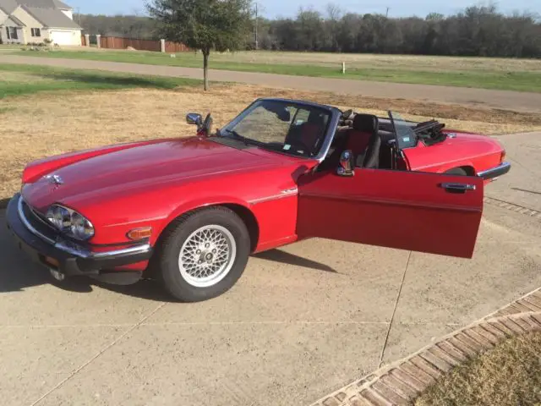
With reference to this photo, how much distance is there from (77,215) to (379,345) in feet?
7.05

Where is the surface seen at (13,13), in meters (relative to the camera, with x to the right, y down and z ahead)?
(-37.96, -27.86, 73.31)

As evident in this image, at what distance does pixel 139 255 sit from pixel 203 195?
1.92ft

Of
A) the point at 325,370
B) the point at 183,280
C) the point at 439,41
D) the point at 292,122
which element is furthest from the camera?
the point at 439,41

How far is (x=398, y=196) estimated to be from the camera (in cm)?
374

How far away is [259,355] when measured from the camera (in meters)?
3.13

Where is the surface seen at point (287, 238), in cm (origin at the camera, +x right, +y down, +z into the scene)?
(14, 28, 402)

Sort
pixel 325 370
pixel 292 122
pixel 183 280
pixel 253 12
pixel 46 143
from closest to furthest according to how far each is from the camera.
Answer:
pixel 325 370, pixel 183 280, pixel 292 122, pixel 46 143, pixel 253 12

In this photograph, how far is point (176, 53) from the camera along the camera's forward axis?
2436 inches

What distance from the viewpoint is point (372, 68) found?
40562 millimetres

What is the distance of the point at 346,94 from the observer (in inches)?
807

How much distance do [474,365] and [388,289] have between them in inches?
42.1

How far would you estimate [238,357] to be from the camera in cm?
311

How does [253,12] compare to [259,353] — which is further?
[253,12]

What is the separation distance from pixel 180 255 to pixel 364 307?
4.69 ft

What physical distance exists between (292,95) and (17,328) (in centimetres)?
1742

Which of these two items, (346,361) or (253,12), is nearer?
(346,361)

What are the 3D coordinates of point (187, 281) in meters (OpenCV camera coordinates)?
(-0.60, 0.56, 3.59)

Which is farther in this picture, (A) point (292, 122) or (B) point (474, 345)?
(A) point (292, 122)

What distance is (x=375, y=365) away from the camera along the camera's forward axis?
3078mm

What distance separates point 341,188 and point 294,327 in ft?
3.62

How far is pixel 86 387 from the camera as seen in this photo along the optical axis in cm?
279

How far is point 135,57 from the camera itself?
151 ft
